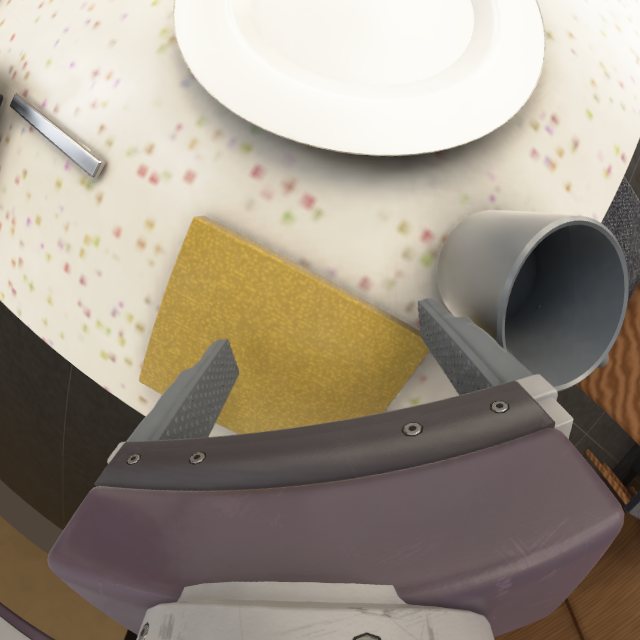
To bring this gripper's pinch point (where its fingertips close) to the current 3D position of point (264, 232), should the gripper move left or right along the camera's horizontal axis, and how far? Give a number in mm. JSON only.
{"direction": "left", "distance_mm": 39}

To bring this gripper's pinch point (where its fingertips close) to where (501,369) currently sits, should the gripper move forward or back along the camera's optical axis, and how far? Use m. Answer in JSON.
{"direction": "back", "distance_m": 0.093}

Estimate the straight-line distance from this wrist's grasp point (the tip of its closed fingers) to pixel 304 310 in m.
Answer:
0.029

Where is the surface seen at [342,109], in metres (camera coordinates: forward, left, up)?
(0.162, -0.013, 0.123)

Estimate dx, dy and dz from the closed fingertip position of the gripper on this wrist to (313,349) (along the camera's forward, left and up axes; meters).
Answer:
(0.029, 0.007, -0.009)

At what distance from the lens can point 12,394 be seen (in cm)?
128.8

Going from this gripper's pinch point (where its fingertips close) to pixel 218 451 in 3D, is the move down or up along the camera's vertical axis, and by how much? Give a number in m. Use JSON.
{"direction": "down", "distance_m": 0.021}

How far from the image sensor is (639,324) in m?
0.488

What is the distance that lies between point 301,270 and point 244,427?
13.0cm

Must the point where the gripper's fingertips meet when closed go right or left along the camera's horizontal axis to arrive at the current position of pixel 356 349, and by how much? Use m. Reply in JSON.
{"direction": "right", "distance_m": 0.022}

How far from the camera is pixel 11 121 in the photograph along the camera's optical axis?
166 millimetres

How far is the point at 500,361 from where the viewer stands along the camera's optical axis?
3.83 inches

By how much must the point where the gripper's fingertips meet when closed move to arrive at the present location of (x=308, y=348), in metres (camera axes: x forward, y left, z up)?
(0.029, 0.010, -0.008)

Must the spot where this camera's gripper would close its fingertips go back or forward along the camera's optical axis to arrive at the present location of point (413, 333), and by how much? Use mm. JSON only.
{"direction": "forward", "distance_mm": 25}

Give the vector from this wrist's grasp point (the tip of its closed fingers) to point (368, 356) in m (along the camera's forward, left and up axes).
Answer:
(0.030, -0.030, -0.014)

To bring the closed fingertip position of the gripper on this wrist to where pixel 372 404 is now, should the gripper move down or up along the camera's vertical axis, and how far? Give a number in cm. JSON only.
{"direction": "down", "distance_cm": 5.1}

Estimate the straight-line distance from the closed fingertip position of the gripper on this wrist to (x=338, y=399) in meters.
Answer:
0.064

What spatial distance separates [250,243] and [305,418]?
0.431 feet

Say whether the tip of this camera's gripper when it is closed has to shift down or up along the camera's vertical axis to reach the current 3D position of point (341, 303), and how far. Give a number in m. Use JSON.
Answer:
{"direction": "up", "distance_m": 0.021}

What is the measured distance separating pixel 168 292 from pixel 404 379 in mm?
174
